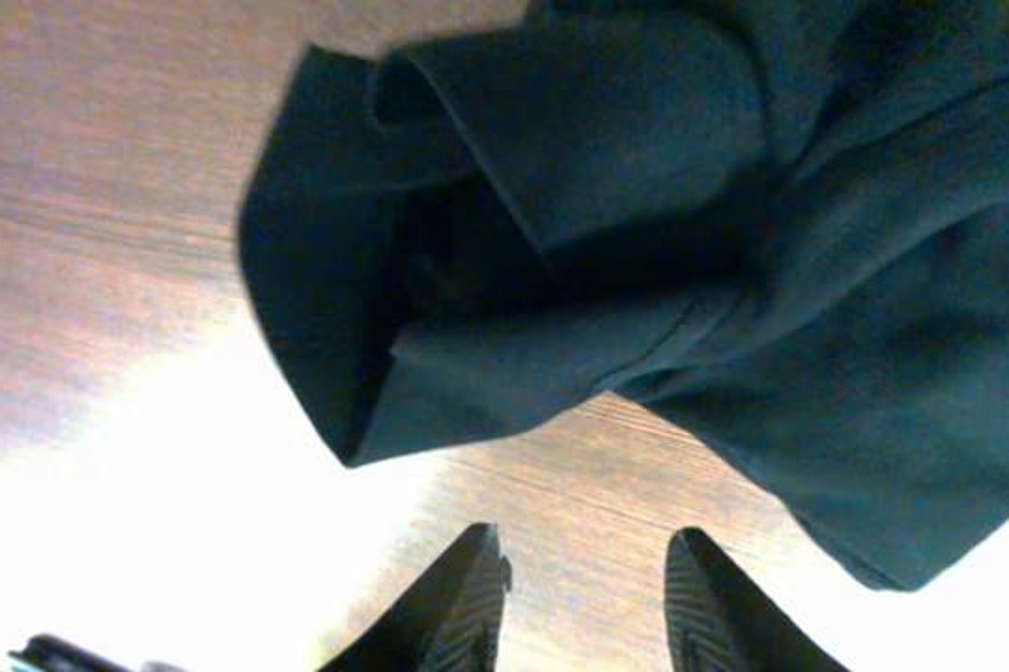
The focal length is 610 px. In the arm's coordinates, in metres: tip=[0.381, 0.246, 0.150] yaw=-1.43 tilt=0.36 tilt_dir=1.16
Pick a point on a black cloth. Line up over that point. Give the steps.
Black cloth: at (920, 262)
Spot straight below the gripper: (704, 331)
Error right in the picture ≈ 0.068 m
Error up in the picture ≈ 0.034 m
Picture right, in the arm's axes = (cos(yaw), sin(yaw)) = (cos(-1.43), sin(-1.43)) = (0.140, -0.990)
Picture up, in the arm's axes = (-sin(yaw), cos(yaw)) = (0.990, 0.140)
Move = error right × picture right + error up × picture up = 0.068 × (0.140, -0.990) + 0.034 × (0.990, 0.140) = (0.043, -0.063) m
New position = tip + move = (0.381, 0.246) + (0.043, -0.063) = (0.424, 0.183) m
Length of the move = √(0.043² + (-0.063)²) = 0.076 m
Already lined up (within 0.02 m)? 0.076 ≥ 0.02, so no
